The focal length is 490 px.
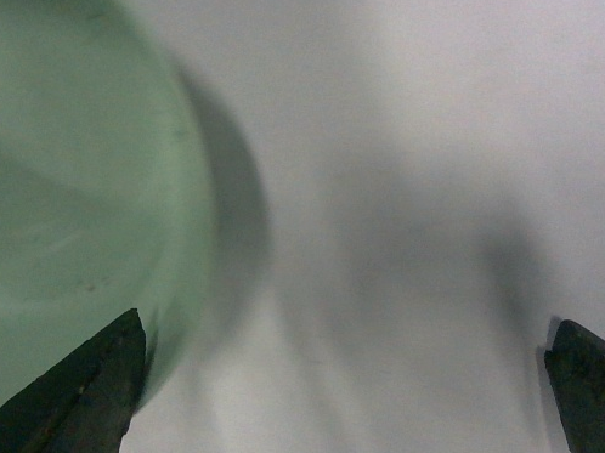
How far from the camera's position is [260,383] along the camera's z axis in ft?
0.429

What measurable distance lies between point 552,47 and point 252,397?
11.1cm

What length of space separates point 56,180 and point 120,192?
17mm

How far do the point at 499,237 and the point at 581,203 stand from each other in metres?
0.018

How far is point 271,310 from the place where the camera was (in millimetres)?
124

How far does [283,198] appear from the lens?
11.9 cm

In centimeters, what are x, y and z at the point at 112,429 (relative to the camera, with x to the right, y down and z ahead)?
(-3.3, 3.6, 8.5)

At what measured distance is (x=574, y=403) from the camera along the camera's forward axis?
8.9 cm

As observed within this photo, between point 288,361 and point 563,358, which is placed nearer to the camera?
point 563,358

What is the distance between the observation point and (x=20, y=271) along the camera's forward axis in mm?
127

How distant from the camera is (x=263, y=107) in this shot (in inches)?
4.52

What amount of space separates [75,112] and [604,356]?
124mm

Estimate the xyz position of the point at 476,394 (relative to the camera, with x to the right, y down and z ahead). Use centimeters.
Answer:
(4.0, 3.9, 11.3)

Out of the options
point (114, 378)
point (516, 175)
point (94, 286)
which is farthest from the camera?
point (94, 286)

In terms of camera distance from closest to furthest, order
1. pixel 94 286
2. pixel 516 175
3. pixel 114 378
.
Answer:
pixel 114 378 < pixel 516 175 < pixel 94 286

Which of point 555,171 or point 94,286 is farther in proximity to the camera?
point 94,286

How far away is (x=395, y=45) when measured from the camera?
0.107 m

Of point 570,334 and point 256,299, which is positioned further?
point 256,299

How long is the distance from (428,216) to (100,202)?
81 millimetres

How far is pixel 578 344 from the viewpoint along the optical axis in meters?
0.088

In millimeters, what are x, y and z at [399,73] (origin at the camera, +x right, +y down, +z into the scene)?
(22, -34, 108)

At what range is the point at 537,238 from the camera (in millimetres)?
105

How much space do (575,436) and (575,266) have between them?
35mm
